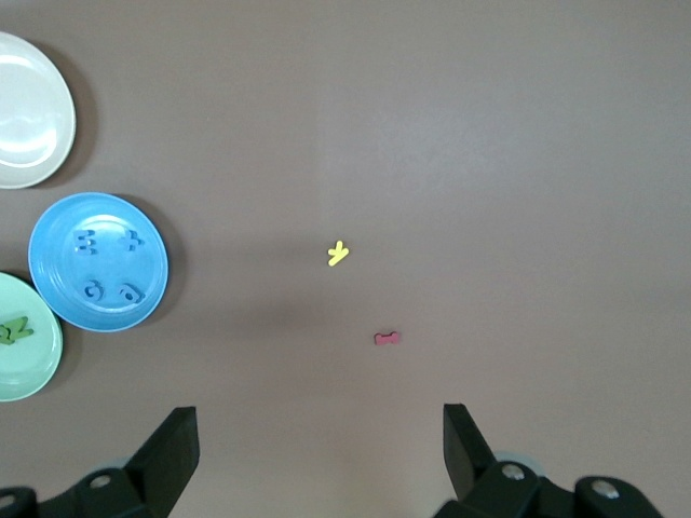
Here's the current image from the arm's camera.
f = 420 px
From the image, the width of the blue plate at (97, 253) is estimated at 19.4 cm.
